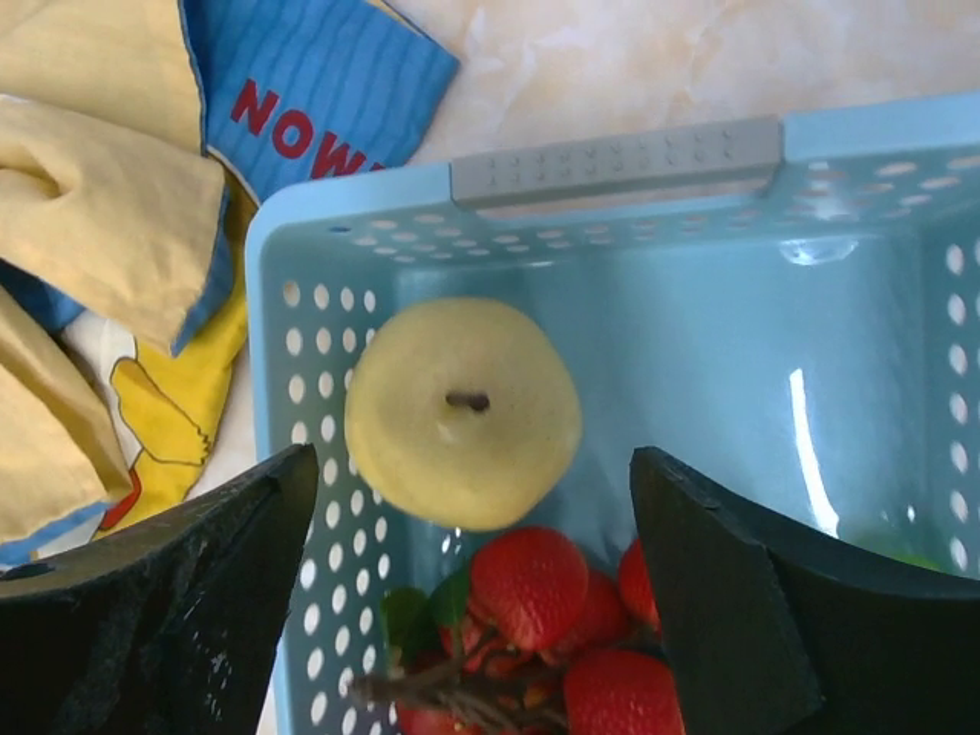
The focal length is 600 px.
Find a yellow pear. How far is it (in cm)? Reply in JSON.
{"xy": [464, 412], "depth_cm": 15.4}
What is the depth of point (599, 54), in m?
0.22
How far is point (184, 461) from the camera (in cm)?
27.5
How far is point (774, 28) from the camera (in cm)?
20.7
